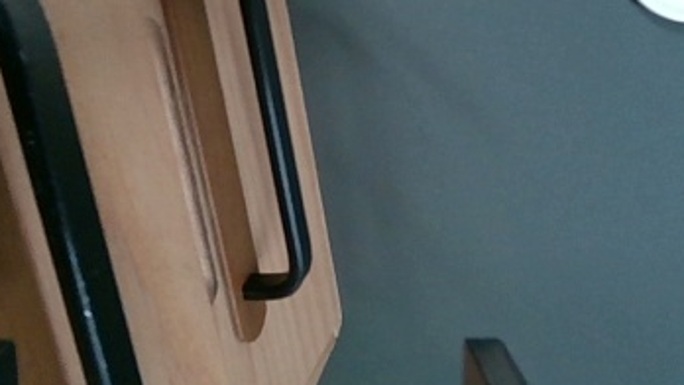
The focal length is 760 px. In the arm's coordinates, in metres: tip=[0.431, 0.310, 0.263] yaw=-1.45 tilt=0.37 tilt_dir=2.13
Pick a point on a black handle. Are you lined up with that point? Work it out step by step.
Black handle: pixel (264, 287)
Spot straight below the gripper: (439, 50)
Error right in the picture ~ -0.052 m
Error up in the picture ~ -0.079 m
Picture right, in the arm's axes = (cos(yaw), sin(yaw)) = (cos(-1.45), sin(-1.45)) = (0.121, -0.993)
Picture up, in the arm's axes = (-sin(yaw), cos(yaw)) = (0.993, 0.121)
Move = error right * picture right + error up * picture up = -0.052 * (0.121, -0.993) + (-0.079) * (0.993, 0.121) = (-0.085, 0.042) m
Target = tip + move = (0.431, 0.310) + (-0.085, 0.042) = (0.346, 0.352) m
Distance to move = sqrt((-0.085)**2 + 0.042**2) = 0.095 m
Lined up (within 0.02 m)? 0.095 >= 0.02, so no
